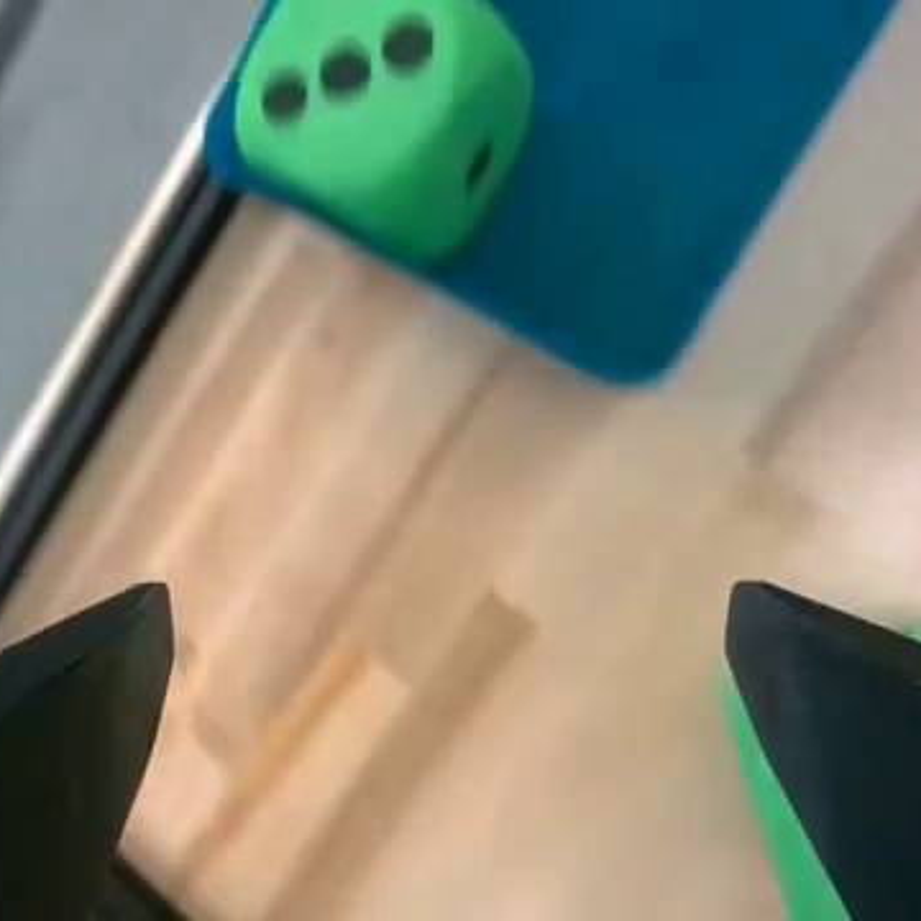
Input: If an object sitting exactly at the photo's centre swapped places with the blue tray near <686, 85>, which way would that object move, left or right?
Output: right
Input: Which direction, left or right, would you tug the blue tray near <686, 85> to get it farther from the middle of the image?
Output: right
